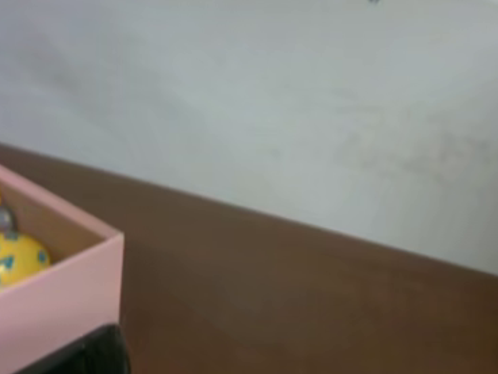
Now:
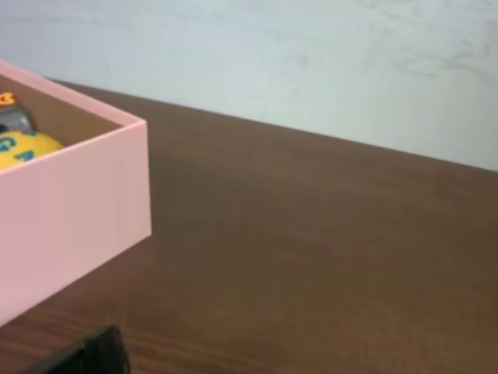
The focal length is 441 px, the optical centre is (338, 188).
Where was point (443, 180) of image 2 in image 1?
[399, 273]
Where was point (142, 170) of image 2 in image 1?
[117, 277]
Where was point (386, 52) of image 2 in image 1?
[352, 152]
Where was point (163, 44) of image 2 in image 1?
[145, 129]
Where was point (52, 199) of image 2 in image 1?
[31, 317]
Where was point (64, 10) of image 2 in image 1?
[53, 92]
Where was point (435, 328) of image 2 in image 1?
out of view
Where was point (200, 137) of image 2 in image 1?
[173, 222]
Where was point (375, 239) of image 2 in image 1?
[330, 338]
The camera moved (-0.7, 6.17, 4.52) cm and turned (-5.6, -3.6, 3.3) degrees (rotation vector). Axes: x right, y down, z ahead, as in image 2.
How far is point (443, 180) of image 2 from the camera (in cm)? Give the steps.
Same point in image 1: (399, 273)
Lens distortion: small
Without the rotation = (399, 273) rotated by (5.6, 3.6, -3.3) degrees = (430, 225)
Disparity in y = 225 - 180 = 45 px
Pixels from centre = 225 - 188 = 37 px
Depth = (focal length × move down - pixels from centre × move ahead) / disparity = (441 × 6.17 - 37 × 4.52) / 45 = (2720.97 - 167.24) / 45 = 2553.73 / 45 = 56.7 cm
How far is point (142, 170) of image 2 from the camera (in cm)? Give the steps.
Same point in image 1: (117, 277)
Lens distortion: small
Without the rotation = (117, 277) rotated by (5.6, 3.6, -3.3) degrees = (158, 242)
Disparity in y = 242 - 170 = 72 px
Pixels from centre = 242 - 188 = 54 px
Depth = (focal length × move down - pixels from centre × move ahead) / disparity = (441 × 6.17 - 54 × 4.52) / 72 = (2720.97 - 244.08) / 72 = 2476.89 / 72 = 34.4 cm
